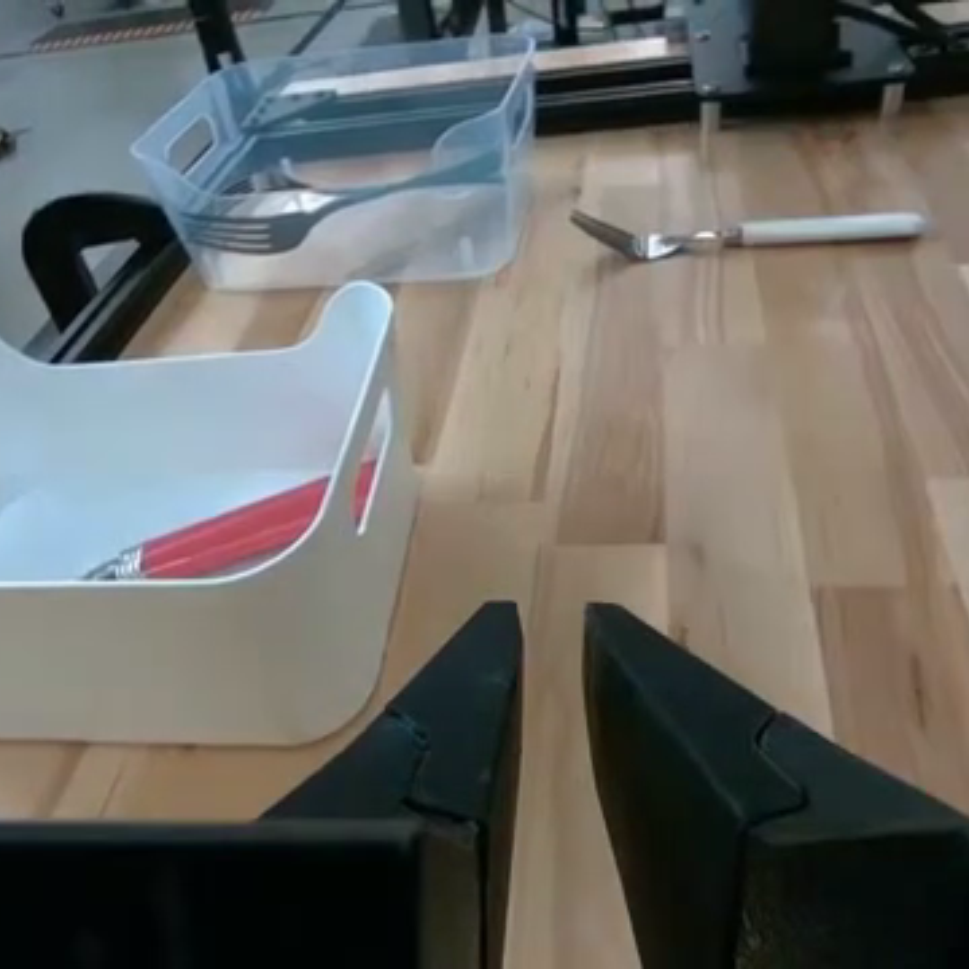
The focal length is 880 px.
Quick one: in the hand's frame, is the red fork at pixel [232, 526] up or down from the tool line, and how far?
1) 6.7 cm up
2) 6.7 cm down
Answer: 2
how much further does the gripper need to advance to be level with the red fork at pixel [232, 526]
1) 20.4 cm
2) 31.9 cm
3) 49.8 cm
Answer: 1
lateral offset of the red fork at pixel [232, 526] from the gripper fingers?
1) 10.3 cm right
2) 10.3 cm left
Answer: 2
